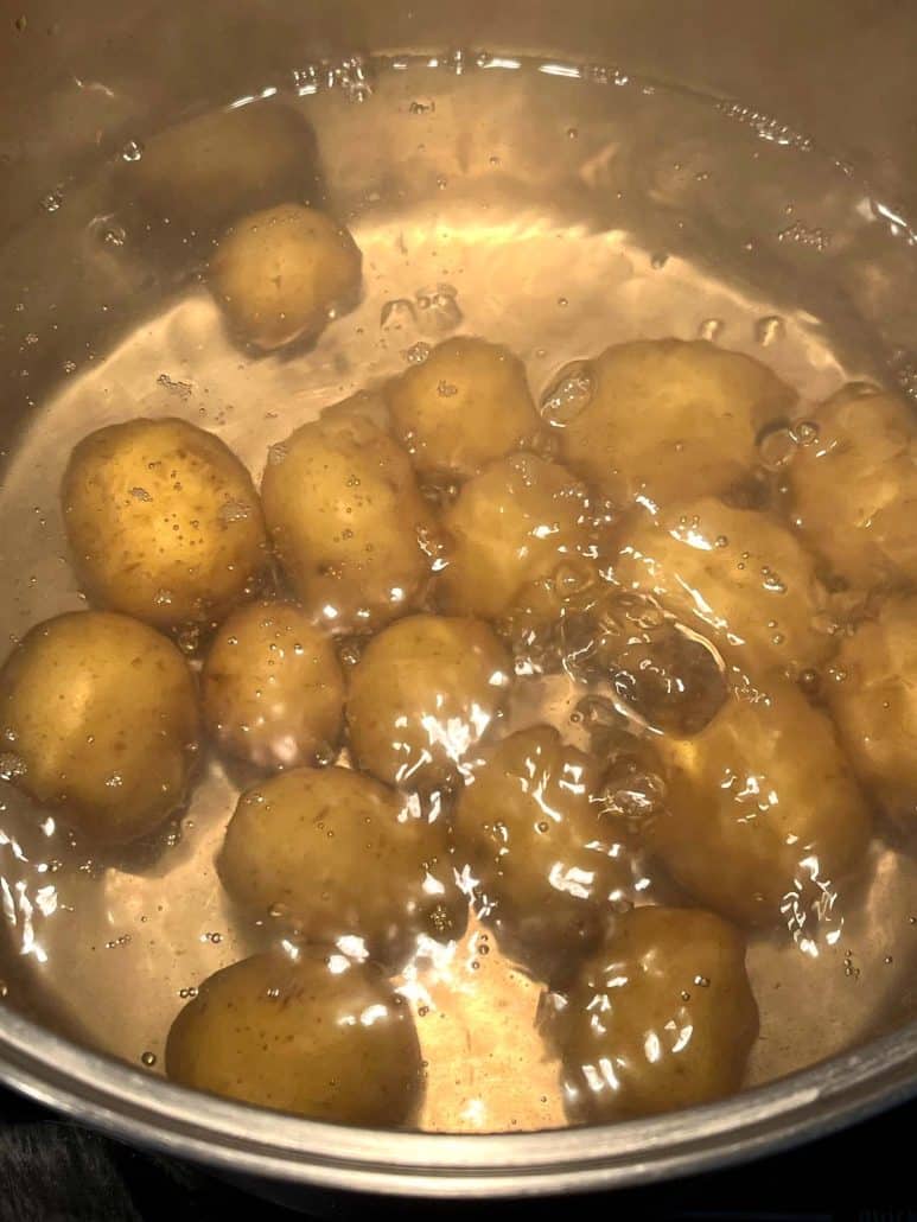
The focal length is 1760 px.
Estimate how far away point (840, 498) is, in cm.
46.4
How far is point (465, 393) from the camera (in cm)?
47.8
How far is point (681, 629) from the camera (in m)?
0.450
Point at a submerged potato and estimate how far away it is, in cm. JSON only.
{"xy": [303, 1039], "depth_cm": 38.4}
